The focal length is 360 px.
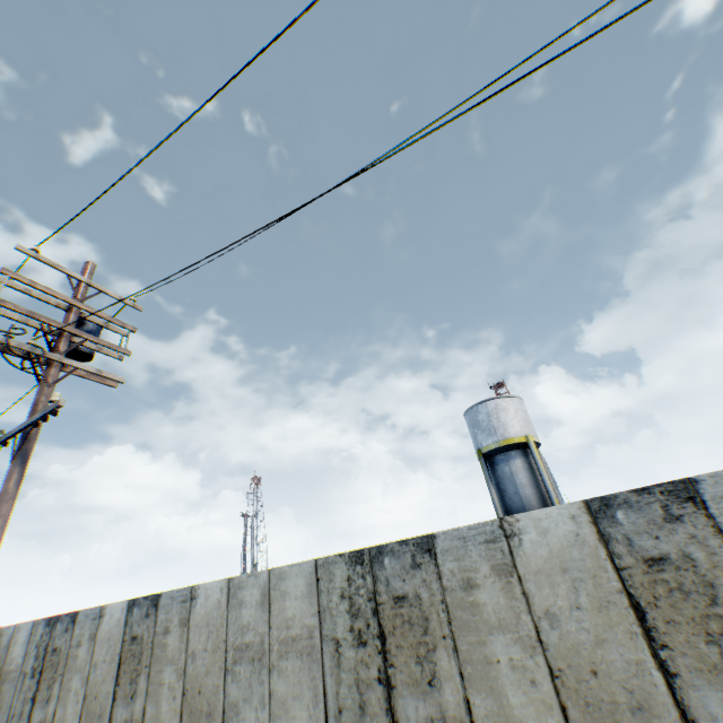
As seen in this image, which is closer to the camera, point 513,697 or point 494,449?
point 513,697

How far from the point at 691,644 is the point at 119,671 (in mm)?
11368

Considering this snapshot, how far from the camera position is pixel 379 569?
251 inches

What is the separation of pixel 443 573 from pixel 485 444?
62.1 feet

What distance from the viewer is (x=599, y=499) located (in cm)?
516

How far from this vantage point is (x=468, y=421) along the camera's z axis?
25281 millimetres

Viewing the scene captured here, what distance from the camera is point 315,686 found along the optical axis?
6.17 metres

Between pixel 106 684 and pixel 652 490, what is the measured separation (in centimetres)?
1231

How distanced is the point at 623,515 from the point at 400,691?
421cm

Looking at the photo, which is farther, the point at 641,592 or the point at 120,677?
the point at 120,677

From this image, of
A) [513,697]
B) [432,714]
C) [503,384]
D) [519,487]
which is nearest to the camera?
[513,697]

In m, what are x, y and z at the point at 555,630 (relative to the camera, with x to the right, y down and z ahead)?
(2.60, 3.62, 4.85)

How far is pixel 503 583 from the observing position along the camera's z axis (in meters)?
5.36

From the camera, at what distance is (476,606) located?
543cm

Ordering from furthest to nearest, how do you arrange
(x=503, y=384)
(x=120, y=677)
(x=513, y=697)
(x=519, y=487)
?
(x=503, y=384) > (x=519, y=487) > (x=120, y=677) > (x=513, y=697)

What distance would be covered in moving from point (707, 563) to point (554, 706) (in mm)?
2612

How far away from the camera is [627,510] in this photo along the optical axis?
4949mm

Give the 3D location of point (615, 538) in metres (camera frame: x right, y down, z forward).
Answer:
(3.44, 2.40, 4.90)

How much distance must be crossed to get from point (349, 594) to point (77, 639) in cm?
897

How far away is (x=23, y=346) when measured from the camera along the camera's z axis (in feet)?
20.0

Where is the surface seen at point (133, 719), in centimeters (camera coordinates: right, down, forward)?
(-496, 779, 788)

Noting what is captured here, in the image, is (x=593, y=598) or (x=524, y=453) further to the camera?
(x=524, y=453)

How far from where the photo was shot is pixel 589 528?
5.09 m
